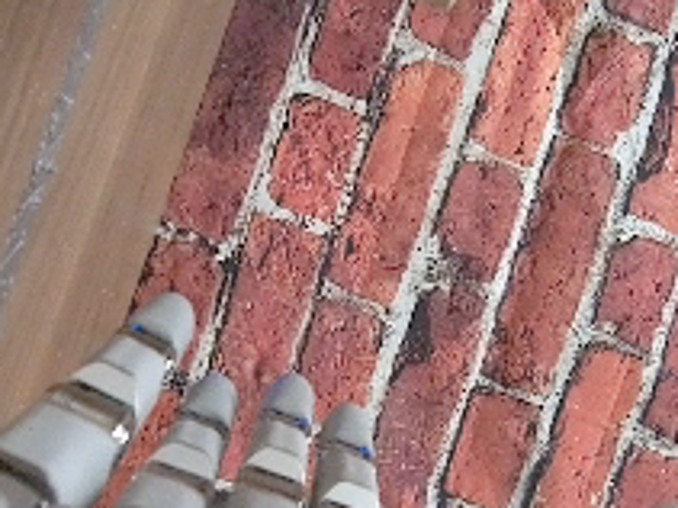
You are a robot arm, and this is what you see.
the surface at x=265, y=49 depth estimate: 563 mm
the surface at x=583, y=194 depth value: 580 mm
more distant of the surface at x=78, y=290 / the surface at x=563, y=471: the surface at x=563, y=471
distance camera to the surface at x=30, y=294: 302 mm
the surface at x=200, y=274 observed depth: 529 mm
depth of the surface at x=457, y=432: 550 mm
